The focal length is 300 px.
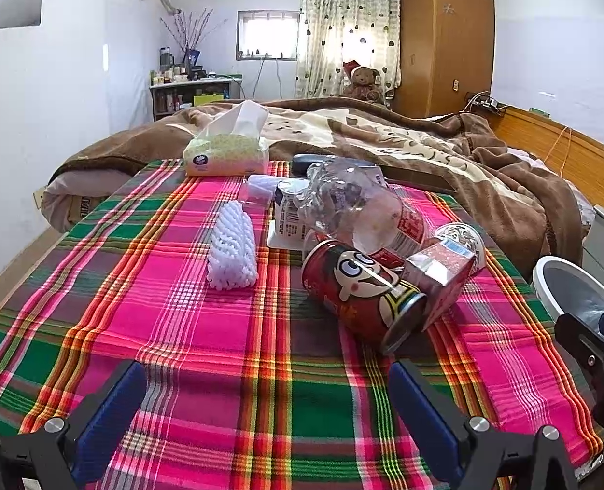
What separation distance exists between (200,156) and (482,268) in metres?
0.432

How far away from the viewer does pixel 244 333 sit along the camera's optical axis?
201mm

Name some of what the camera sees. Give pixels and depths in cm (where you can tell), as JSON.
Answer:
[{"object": "plaid-covered table", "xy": [195, 323], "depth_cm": 20.2}, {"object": "pink drink carton", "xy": [440, 277], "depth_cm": 19.4}, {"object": "tissue pack", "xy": [225, 152], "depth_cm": 44.6}, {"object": "red cartoon can", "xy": [360, 296], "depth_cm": 18.5}, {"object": "crushed clear plastic bottle", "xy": [349, 207]}]

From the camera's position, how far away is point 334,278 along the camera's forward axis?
20.1 cm

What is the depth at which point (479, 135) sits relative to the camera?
4.307 feet

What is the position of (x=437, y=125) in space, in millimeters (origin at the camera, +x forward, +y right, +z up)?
(1505, 794, 707)

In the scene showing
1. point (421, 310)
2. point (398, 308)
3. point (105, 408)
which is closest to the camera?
point (105, 408)

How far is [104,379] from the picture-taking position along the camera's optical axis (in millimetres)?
146

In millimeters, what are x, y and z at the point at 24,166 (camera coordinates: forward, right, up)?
(866, -1223, 412)

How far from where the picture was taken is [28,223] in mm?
936

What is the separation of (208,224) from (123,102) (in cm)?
202.4

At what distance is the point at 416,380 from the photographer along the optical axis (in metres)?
0.089

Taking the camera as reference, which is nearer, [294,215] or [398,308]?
[398,308]

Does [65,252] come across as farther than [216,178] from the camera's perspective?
No

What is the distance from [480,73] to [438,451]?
2505 mm

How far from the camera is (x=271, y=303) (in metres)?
0.232

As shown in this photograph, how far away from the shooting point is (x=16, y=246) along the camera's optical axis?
860mm

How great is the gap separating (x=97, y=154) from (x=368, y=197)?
28.49 inches
